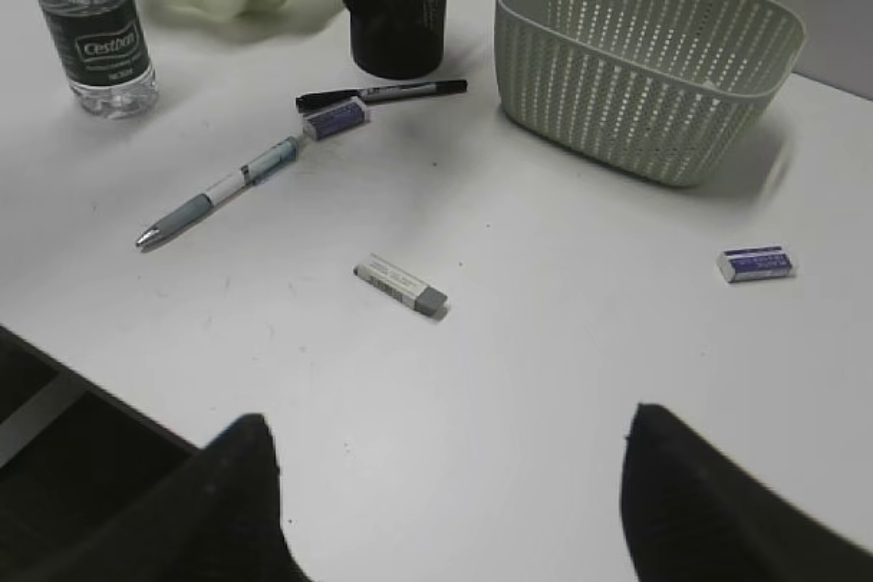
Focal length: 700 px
For the basket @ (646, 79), what's the left/right correction for the gripper, in millimetres? Answer: right by 128 mm
How far forward is the basket, measured from the fingertips along where the gripper points, in millimetres? Answer: 365 mm
vertical distance from gripper axis to the basket (tool frame), in millimetres? Answer: up by 25 mm
